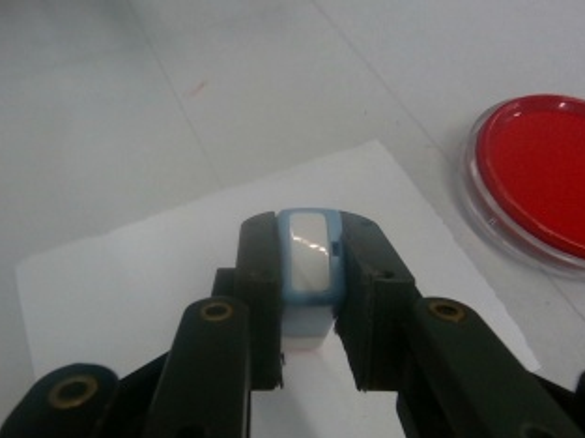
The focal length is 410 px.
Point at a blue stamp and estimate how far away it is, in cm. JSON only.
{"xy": [307, 268], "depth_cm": 8.8}
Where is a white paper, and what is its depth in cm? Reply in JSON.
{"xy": [156, 272], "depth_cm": 14.0}
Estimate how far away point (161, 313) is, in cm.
13.3
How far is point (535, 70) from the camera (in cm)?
20.0
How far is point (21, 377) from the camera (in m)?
0.122
